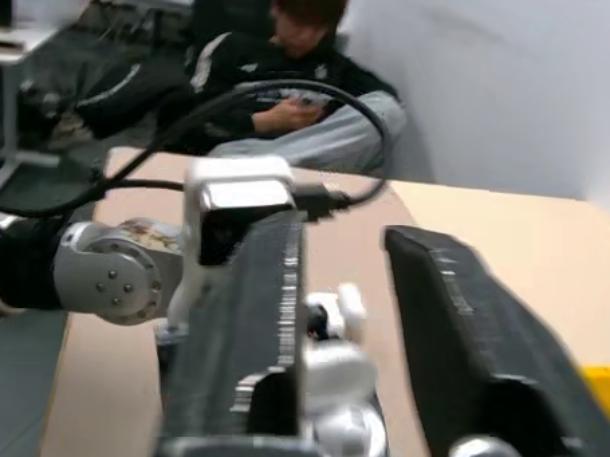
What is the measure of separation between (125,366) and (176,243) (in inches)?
5.19

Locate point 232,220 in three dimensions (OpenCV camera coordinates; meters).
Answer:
(-0.030, -0.004, 0.225)

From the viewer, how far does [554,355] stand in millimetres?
64

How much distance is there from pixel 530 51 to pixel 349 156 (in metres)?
0.433

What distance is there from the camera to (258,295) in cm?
7.0

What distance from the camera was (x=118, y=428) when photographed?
14.03 inches

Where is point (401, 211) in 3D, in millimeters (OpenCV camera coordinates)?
(133, -25, 726)

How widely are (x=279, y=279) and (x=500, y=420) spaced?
0.032 metres

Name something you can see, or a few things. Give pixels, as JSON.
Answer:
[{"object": "person", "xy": [292, 52]}]

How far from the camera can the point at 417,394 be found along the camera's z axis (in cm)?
8.3

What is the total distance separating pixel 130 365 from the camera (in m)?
0.402

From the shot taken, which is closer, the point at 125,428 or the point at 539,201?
the point at 125,428

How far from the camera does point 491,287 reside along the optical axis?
0.073 m

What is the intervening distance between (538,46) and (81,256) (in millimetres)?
1008

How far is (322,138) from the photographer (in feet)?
3.522

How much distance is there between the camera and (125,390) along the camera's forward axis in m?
0.382

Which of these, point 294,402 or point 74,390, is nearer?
point 294,402

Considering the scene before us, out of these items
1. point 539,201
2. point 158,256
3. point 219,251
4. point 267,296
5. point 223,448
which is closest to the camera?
point 223,448
